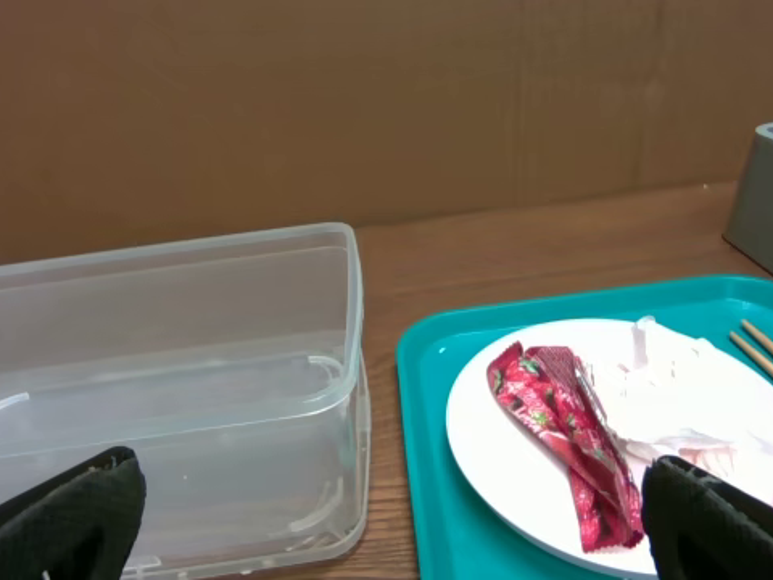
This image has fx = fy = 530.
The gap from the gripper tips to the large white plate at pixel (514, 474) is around 8.0 in.
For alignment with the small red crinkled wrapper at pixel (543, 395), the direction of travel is right.
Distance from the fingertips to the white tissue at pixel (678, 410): 8.6 in.
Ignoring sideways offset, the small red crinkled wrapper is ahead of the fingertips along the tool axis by 7.0 in.
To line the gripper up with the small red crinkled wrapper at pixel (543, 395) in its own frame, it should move 3.4 in to the right and 4.6 in down.
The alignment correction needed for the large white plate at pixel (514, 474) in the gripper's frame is 2.5 in to the right and 5.4 in down.
